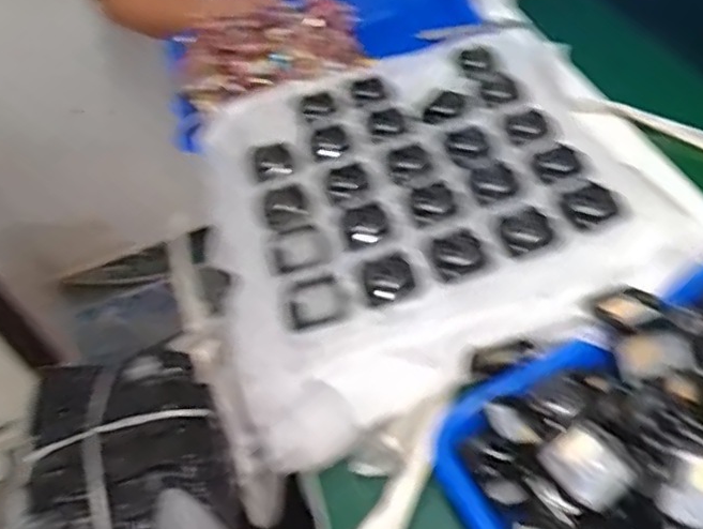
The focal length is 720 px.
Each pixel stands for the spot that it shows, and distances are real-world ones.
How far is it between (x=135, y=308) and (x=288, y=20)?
41.66 inches

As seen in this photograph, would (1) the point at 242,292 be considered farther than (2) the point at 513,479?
Yes

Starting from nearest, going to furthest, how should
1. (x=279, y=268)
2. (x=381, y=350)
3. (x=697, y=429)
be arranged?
(x=697, y=429) < (x=381, y=350) < (x=279, y=268)

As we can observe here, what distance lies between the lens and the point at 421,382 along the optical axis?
0.45m

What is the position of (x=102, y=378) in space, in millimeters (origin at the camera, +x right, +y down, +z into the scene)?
(-409, 188, 1251)

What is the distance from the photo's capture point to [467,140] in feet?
1.79

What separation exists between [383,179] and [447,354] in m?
0.16

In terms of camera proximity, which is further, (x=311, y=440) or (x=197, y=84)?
(x=197, y=84)

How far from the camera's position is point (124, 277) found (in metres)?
1.66

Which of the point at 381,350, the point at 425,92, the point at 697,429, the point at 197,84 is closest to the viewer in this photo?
the point at 697,429

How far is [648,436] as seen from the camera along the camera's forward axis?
36.7 cm

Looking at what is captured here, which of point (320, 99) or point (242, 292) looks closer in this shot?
point (242, 292)

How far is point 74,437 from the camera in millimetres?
1138

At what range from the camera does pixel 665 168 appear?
0.55 metres

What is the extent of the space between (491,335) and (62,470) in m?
0.85

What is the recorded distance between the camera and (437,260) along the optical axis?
470mm

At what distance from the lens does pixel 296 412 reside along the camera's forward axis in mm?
443

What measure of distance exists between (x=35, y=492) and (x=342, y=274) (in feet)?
2.68

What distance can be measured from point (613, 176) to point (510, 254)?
11.0 centimetres

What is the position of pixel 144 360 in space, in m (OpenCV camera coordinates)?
(-0.337, 0.157, 1.238)

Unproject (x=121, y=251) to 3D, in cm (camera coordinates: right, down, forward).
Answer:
(-51.1, -3.1, 168.1)

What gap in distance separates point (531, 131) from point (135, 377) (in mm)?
869

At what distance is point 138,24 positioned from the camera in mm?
1177
